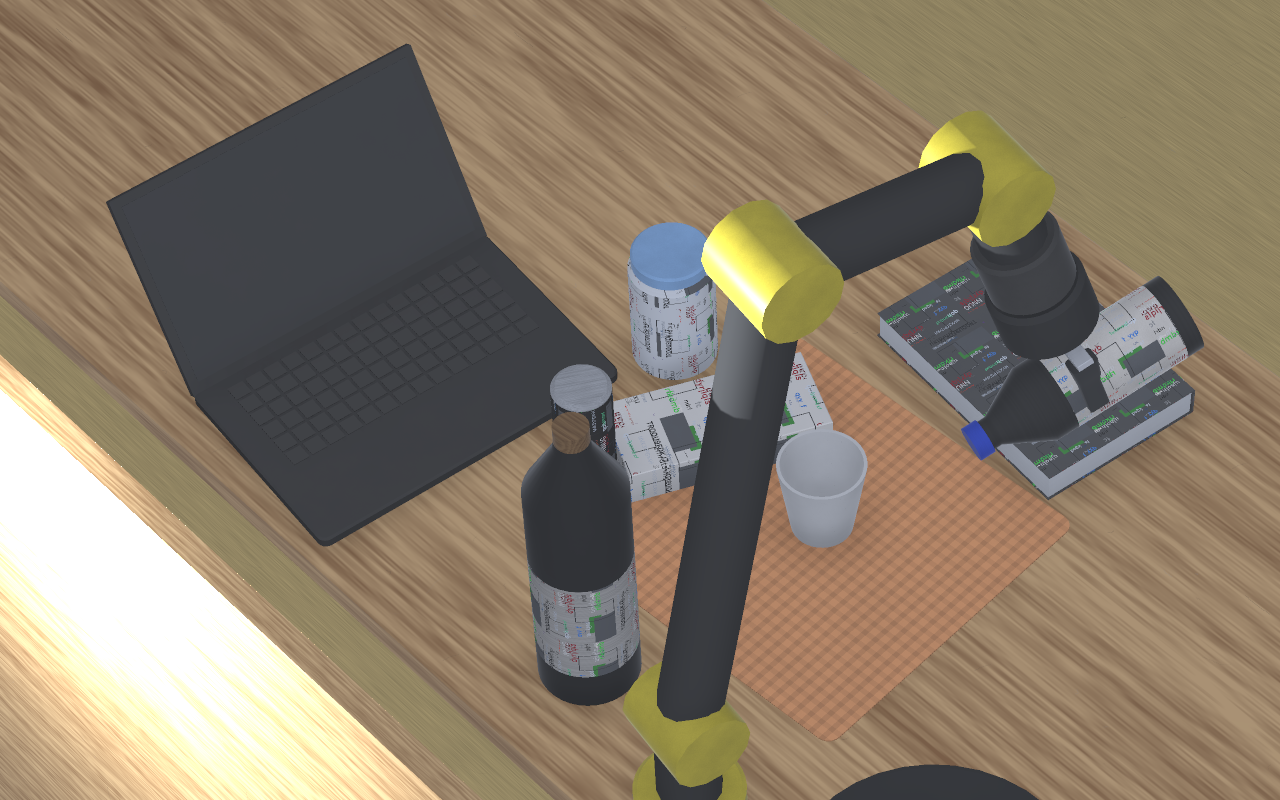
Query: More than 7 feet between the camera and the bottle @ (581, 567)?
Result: yes
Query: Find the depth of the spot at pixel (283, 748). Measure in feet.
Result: 9.6
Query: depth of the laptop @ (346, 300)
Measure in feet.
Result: 12.0
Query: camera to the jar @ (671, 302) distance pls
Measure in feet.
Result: 11.5
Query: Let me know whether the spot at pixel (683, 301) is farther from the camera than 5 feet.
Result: yes
